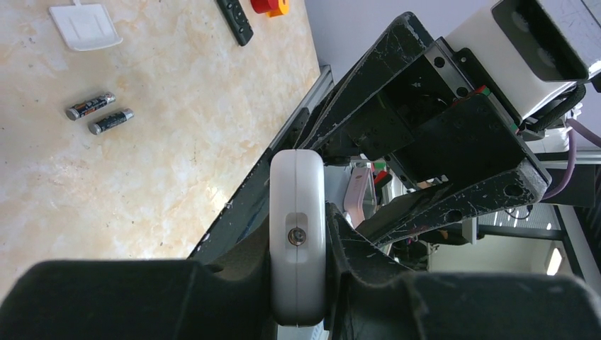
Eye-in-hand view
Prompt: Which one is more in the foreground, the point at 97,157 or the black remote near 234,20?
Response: point at 97,157

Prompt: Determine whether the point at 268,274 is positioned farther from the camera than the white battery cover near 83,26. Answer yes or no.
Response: No.

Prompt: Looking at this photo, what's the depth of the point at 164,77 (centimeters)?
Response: 34.3

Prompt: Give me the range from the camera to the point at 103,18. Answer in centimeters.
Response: 28.0

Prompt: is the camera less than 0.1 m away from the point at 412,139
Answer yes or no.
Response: No.

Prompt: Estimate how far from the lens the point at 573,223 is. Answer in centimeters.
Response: 411.7

